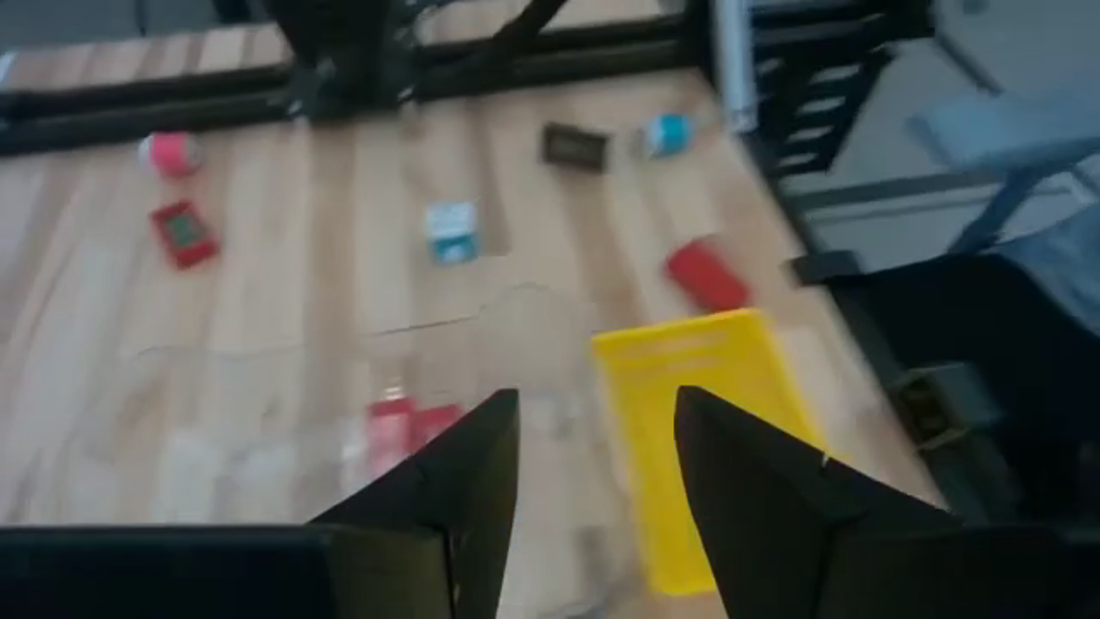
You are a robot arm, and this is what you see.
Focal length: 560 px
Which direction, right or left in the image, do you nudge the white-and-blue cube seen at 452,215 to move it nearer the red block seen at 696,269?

right

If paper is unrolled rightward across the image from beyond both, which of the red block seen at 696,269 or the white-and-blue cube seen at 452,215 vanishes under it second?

the red block

